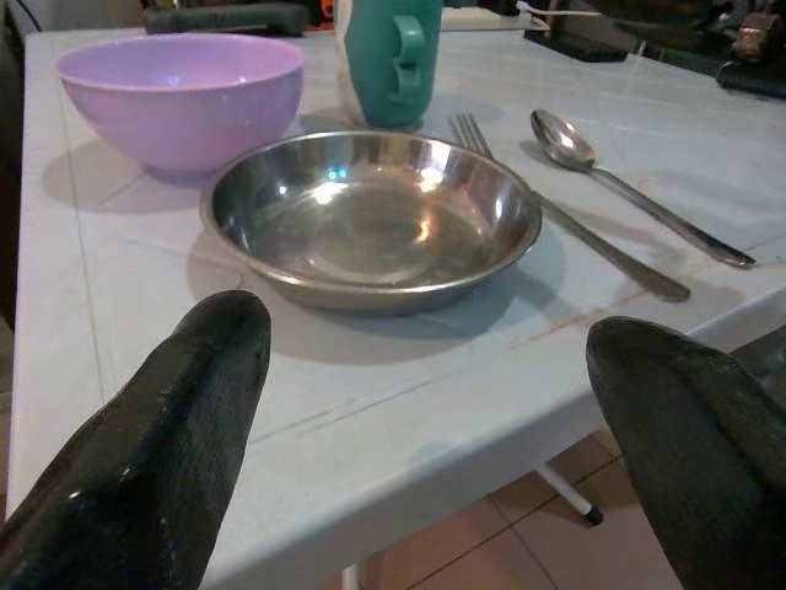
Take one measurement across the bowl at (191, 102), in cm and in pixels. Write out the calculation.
Physical span ≈ 12.2 cm
Endpoints: (73, 102), (299, 102)
Span in pixels = 299 − 73 = 226 px
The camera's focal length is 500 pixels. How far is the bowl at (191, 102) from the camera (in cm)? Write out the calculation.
Distance from the camera = focal length × physical span ÷ span in pixels = 500 × 12.2 ÷ 226 = 27.0 cm
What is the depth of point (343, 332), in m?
0.210
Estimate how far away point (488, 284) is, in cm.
24.1
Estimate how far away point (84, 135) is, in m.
0.359
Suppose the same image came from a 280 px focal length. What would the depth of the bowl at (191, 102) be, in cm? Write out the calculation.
Distance from the camera = focal length × physical span ÷ span in pixels = 280 × 12.2 ÷ 226 = 15.1 cm
